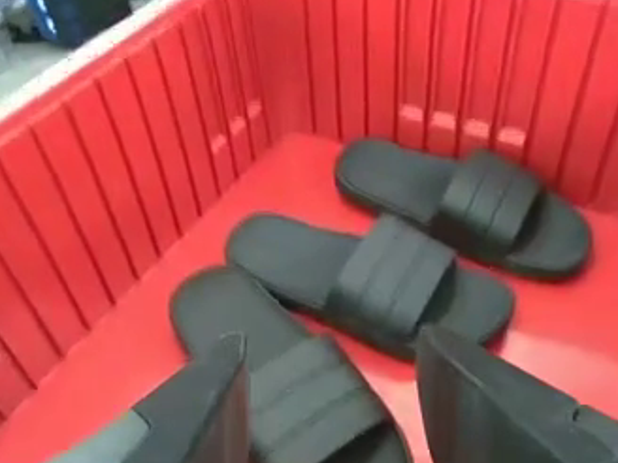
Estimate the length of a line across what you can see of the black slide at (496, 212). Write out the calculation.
True size: about 24.7 cm
Edges: (350, 143), (589, 256)
Size in pixels = sqrt((589 - 350)^2 + (256 - 143)^2) = 264 px
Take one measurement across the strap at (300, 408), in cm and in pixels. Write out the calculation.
True size: about 7.1 cm
Edges: (268, 361), (332, 454)
Size in pixels = sqrt((332 - 268)^2 + (454 - 361)^2) = 113 px
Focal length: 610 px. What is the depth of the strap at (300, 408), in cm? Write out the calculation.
Distance from the camera = focal length * true size / size in pixels = 610 * 7.1 / 113 = 38.3 cm
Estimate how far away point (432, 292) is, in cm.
45.2
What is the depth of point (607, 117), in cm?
48.5
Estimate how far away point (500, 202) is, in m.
0.50
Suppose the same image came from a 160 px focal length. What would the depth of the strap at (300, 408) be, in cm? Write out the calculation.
Distance from the camera = focal length * true size / size in pixels = 160 * 7.1 / 113 = 10.1 cm
